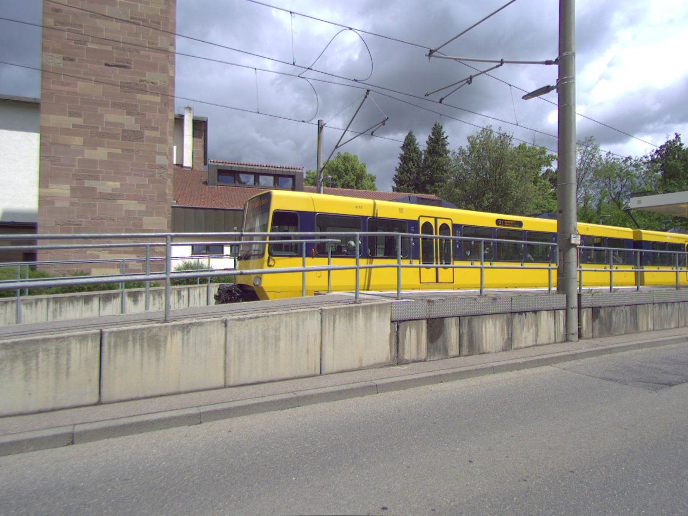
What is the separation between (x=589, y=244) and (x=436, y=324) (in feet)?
14.6

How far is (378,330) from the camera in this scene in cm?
569

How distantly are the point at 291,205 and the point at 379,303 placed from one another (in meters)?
6.06

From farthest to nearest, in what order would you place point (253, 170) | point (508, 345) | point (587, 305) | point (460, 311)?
1. point (253, 170)
2. point (587, 305)
3. point (508, 345)
4. point (460, 311)

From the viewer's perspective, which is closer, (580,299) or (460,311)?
(460,311)

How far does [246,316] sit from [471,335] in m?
3.66

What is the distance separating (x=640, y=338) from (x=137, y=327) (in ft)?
28.7

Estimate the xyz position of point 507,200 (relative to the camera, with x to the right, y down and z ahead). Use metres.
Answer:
(9.76, -3.30, 25.48)

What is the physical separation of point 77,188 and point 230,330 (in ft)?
57.6

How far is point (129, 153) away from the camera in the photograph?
19.0m

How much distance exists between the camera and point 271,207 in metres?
10.9

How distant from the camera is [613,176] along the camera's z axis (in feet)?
199

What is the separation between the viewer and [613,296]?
876cm

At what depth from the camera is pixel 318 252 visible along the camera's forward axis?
13.9 metres

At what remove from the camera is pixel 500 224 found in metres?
15.4

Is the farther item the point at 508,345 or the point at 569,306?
the point at 569,306

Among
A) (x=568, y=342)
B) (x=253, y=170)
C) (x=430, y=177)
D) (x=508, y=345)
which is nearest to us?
(x=508, y=345)

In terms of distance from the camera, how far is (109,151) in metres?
18.7

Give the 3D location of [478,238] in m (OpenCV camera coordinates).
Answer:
(2.17, -0.31, 6.89)

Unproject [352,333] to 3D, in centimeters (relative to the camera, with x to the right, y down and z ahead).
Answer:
(11, 93, 547)

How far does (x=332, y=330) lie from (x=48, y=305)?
31.5ft

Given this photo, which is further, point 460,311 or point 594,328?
point 594,328

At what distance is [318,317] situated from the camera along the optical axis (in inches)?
206
